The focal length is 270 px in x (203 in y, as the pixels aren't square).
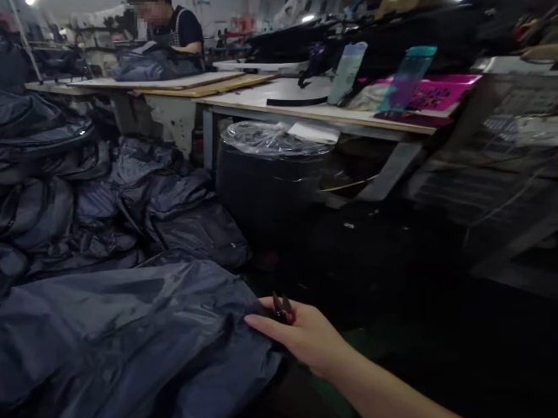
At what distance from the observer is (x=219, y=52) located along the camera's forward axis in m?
5.621

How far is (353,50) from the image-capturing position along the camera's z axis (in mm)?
875

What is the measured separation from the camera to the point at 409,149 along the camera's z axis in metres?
0.910

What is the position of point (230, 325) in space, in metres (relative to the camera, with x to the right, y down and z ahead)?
(-0.058, 0.185, 0.308)

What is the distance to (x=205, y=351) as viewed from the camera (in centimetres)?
27.3

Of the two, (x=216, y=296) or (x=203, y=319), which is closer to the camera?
(x=203, y=319)

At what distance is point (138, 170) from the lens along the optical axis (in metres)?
1.076

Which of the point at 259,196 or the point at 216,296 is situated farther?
the point at 259,196

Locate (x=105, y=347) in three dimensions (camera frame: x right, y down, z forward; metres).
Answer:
(-0.181, 0.197, 0.235)

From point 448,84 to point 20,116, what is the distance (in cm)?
143.7

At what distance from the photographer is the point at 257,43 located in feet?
6.552

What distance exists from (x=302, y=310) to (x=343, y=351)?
6.0cm

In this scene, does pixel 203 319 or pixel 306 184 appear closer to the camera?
pixel 203 319

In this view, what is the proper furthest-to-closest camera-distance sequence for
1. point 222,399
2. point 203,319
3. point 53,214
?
point 53,214 > point 203,319 > point 222,399

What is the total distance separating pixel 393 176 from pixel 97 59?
5.708 ft

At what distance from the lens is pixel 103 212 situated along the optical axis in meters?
0.950

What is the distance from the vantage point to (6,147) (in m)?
0.770

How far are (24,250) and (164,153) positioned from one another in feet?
2.831

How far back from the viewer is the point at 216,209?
1126 millimetres

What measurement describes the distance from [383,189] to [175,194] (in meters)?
0.757

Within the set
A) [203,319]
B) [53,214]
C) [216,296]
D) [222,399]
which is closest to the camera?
[222,399]

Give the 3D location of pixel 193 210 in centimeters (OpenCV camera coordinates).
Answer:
(-36.1, 0.9, 108.5)

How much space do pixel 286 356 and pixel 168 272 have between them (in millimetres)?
213
